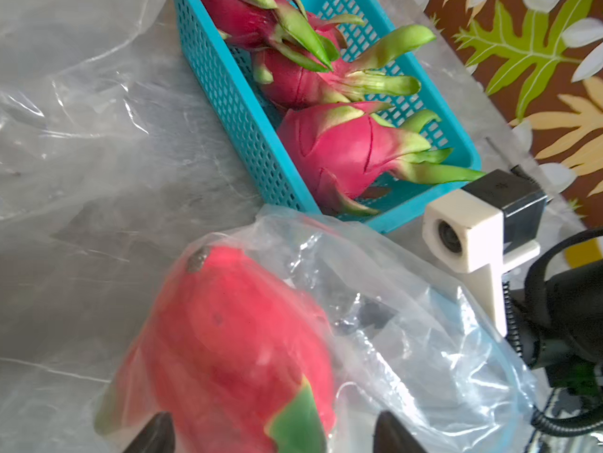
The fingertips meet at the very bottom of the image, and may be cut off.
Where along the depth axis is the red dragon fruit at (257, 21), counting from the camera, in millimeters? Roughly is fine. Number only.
302
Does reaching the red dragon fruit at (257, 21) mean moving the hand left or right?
left
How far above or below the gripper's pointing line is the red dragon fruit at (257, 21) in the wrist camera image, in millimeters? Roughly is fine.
136 up
